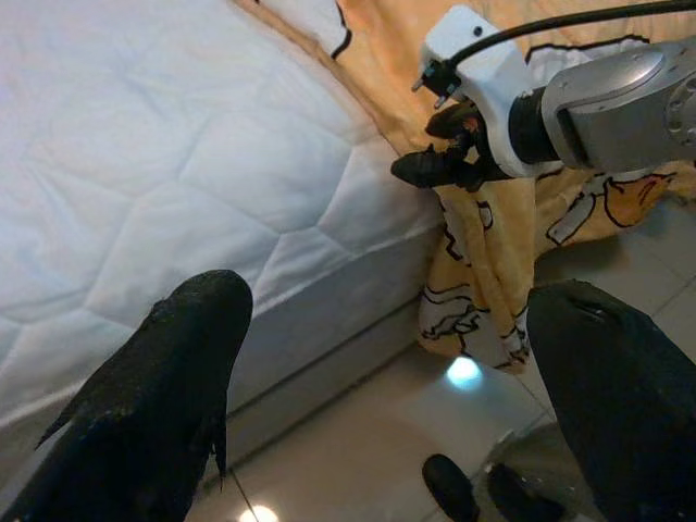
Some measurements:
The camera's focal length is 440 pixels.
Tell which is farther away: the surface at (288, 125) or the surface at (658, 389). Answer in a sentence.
The surface at (288, 125) is more distant.
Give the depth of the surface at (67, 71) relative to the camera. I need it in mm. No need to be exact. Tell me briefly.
Approximately 395 millimetres.
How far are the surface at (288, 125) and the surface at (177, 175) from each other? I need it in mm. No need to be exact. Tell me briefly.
Roughly 106 millimetres in a straight line.
